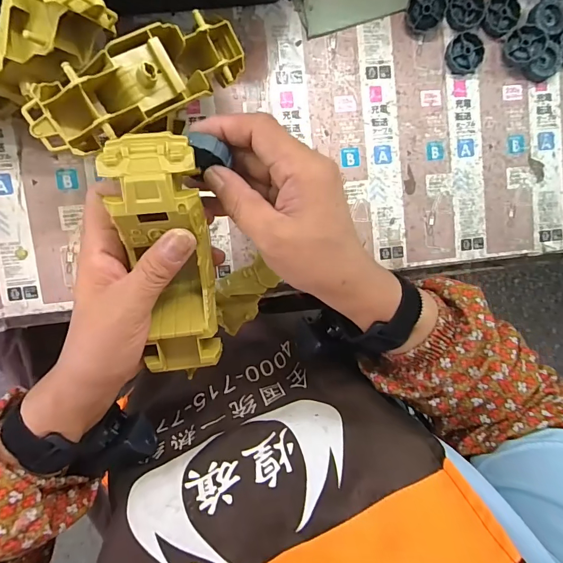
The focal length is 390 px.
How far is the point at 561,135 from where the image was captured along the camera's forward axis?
1.398 ft

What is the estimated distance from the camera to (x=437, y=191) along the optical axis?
0.42 m

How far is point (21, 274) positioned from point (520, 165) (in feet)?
1.76

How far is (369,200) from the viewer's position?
0.42m

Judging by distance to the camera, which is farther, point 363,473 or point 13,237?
point 13,237

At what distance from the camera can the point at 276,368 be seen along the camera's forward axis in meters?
0.39

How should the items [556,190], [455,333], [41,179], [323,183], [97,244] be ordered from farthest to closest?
1. [556,190]
2. [41,179]
3. [455,333]
4. [97,244]
5. [323,183]

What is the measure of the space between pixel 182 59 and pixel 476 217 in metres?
0.34

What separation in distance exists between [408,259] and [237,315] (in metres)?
0.20

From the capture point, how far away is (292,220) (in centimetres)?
23.1

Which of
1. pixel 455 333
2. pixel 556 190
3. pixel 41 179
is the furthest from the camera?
pixel 556 190

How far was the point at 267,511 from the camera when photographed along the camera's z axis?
255mm

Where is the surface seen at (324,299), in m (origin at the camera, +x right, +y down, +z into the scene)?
(0.028, 0.012, 0.258)

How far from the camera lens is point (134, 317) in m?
0.24

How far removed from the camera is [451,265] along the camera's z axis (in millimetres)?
444

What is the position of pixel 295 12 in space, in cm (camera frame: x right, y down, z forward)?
(1.4, -27.1, 39.0)

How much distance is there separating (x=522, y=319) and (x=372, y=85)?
1.00 m

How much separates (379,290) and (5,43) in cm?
31.2

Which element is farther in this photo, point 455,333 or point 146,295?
point 455,333

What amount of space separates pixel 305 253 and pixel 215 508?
0.591 ft

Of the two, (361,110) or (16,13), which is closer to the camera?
(16,13)

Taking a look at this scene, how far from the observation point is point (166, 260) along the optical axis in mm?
238

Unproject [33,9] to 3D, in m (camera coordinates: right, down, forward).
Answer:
(-0.171, -0.188, 0.267)
